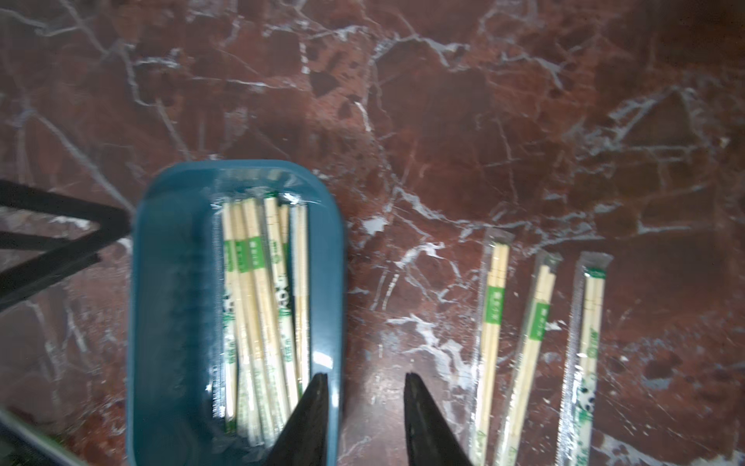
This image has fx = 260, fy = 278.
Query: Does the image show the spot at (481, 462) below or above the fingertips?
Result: Below.
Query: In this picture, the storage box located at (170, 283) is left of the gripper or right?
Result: Left.
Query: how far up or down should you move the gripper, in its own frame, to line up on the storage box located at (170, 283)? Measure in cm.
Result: Down by 5cm.
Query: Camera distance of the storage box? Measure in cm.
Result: Around 23cm.
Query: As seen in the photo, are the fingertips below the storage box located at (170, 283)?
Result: Yes.
